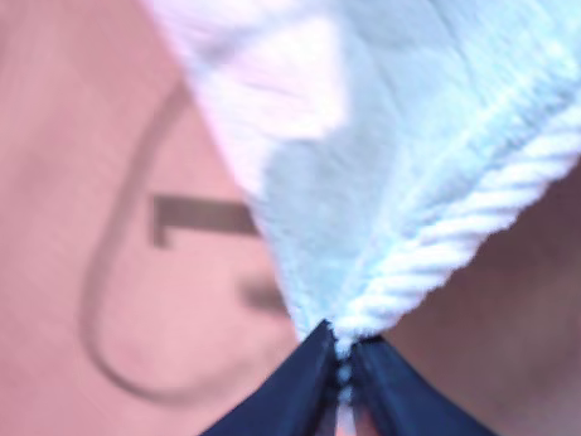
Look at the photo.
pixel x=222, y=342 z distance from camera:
8.0 inches
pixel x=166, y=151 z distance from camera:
7.8 inches
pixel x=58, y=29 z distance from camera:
8.2 inches
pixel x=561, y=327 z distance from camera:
6.2 inches
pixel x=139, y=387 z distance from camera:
8.7 inches
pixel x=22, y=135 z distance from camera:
8.7 inches
